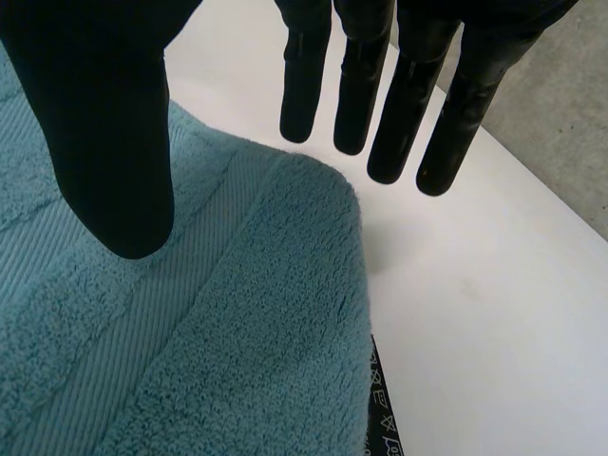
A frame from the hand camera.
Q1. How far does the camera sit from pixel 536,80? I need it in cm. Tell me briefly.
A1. 46.2 centimeters, roughly.

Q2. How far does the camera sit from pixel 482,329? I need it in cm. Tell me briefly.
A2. 28.1 centimeters, roughly.

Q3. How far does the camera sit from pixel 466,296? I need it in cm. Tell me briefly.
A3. 29.4 centimeters, roughly.

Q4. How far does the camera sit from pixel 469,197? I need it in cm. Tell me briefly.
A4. 36.6 centimeters, roughly.

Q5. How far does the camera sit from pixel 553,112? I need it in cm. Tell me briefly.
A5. 45.4 centimeters, roughly.

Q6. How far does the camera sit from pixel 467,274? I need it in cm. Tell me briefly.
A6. 30.7 centimeters, roughly.

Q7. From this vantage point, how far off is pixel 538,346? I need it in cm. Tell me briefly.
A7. About 28.8 centimeters.

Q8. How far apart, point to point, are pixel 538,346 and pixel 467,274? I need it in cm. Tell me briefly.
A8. Looks like 7.4 centimeters.

